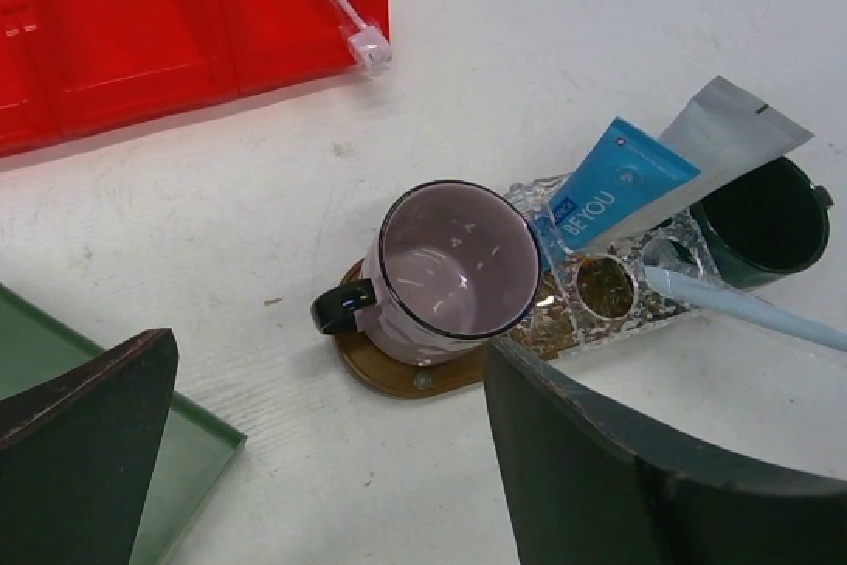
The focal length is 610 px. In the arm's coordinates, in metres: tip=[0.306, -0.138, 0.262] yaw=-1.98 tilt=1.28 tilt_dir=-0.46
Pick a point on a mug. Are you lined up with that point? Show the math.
Mug: at (452, 272)
Where the gripper would land if lowered straight down: (271, 455)
Offset right in the picture ≈ 0.107 m
Offset up in the picture ≈ 0.114 m
Picture right, in the arm's axes = (cos(yaw), sin(yaw)) = (cos(-1.98), sin(-1.98)) = (-0.398, -0.917)
Picture up, in the arm's axes = (-sin(yaw), cos(yaw)) = (0.917, -0.398)
Move = offset right · picture right + offset up · picture up = 0.107 · (-0.398, -0.917) + 0.114 · (0.917, -0.398) = (0.062, -0.143) m
Target = tip + move = (0.306, -0.138) + (0.062, -0.143) = (0.368, -0.281) m
Distance to move = √(0.062² + (-0.143)²) = 0.156 m
Lined up (within 0.02 m)? 0.156 ≥ 0.02, so no
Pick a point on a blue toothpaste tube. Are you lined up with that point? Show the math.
Blue toothpaste tube: at (627, 171)
Where the gripper would land if lowered straight down: (271, 455)
Offset right in the picture ≈ 0.155 m
Offset up in the picture ≈ 0.121 m
Picture right, in the arm's axes = (cos(yaw), sin(yaw)) = (cos(-1.98), sin(-1.98)) = (-0.398, -0.917)
Picture up, in the arm's axes = (-sin(yaw), cos(yaw)) = (0.917, -0.398)
Move = offset right · picture right + offset up · picture up = 0.155 · (-0.398, -0.917) + 0.121 · (0.917, -0.398) = (0.049, -0.190) m
Target = tip + move = (0.306, -0.138) + (0.049, -0.190) = (0.355, -0.328) m
Distance to move = √(0.049² + (-0.190)²) = 0.196 m
Lined up (within 0.02 m)? 0.196 ≥ 0.02, so no
